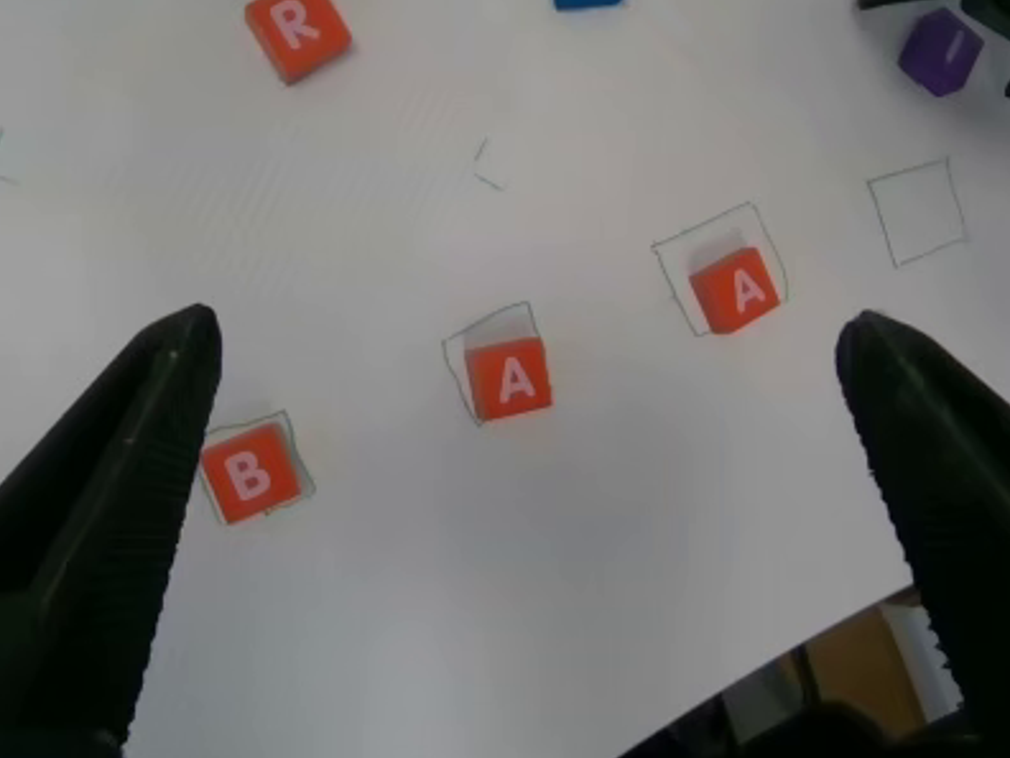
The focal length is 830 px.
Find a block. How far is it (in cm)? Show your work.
Pixel: (297, 21)
Edges: (264, 47), (332, 6)
Apparent size = sqrt((332 - 264)^2 + (47 - 6)^2) = 79 px
True size ≈ 3.0 cm
Depth = focal length * true size / apparent size = 830 * 3.0 / 79 = 31.5 cm
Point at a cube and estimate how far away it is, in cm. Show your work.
Pixel: (942, 47)
Edges: (912, 38), (971, 68)
Apparent size = sqrt((971 - 912)^2 + (68 - 38)^2) = 66 px
True size ≈ 3.2 cm
Depth = focal length * true size / apparent size = 830 * 3.2 / 66 = 40.2 cm
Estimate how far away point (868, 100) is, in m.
0.402
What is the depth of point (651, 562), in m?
0.374
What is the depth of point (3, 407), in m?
0.301
